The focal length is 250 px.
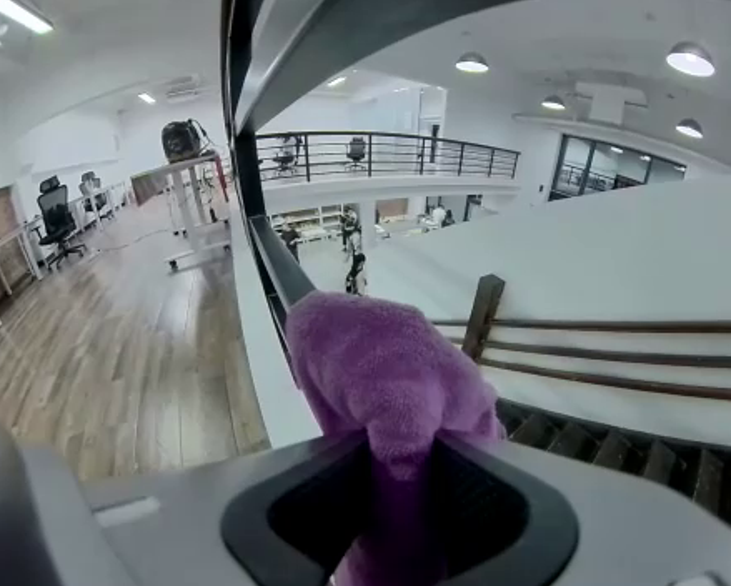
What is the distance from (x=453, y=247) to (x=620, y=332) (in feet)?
4.488

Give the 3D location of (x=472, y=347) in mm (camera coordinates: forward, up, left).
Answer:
(1885, -440, -863)

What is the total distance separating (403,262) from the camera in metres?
2.719

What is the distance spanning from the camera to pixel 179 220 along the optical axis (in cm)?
278.4

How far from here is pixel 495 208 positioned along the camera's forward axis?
7489mm

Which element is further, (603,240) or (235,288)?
(235,288)

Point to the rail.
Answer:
(245, 75)

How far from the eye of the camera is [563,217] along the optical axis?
1114 millimetres

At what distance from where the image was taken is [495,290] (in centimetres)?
160.2

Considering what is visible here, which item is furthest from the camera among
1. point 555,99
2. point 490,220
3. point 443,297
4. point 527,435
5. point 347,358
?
point 555,99

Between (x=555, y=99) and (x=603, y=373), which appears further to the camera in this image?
(x=555, y=99)

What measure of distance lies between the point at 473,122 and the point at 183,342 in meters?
7.137

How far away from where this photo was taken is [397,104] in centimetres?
611.6

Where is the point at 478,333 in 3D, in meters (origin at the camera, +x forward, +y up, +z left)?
(1.793, -0.314, -0.874)

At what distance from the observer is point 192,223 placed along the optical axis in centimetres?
183.2

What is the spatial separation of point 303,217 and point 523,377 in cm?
803.6

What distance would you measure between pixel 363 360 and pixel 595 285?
5.025 ft

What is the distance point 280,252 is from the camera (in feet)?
0.946

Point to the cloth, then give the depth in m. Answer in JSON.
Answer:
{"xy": [383, 365], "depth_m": 0.089}
